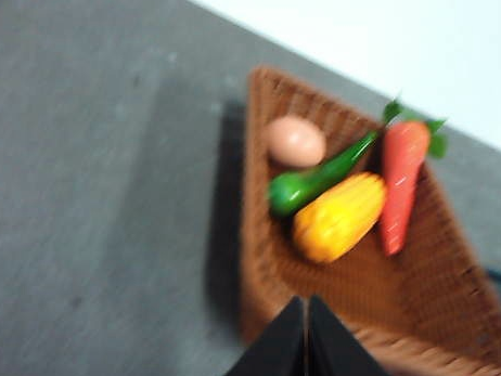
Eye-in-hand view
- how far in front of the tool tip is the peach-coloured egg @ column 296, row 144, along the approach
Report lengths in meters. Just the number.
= 0.305
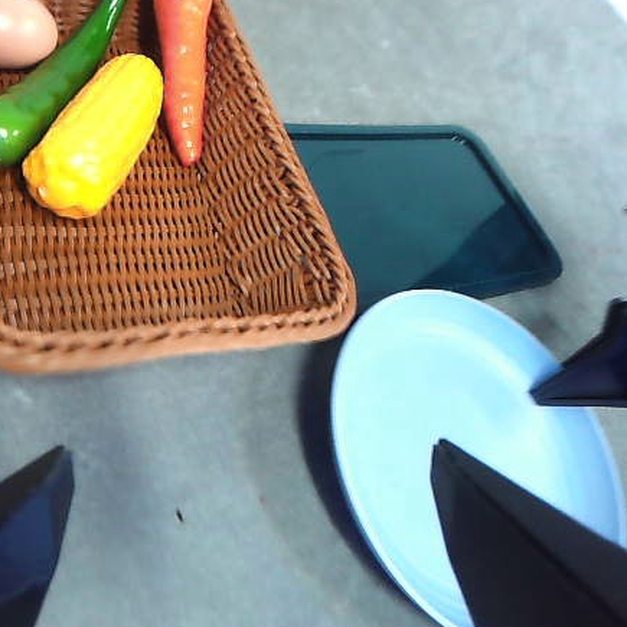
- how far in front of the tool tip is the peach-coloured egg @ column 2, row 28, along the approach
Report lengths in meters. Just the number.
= 0.287
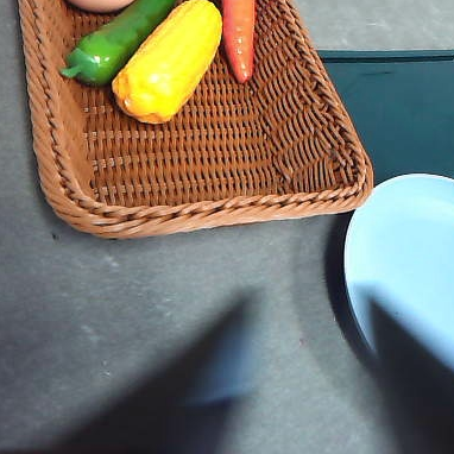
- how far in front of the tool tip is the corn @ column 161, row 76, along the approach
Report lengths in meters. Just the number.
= 0.232
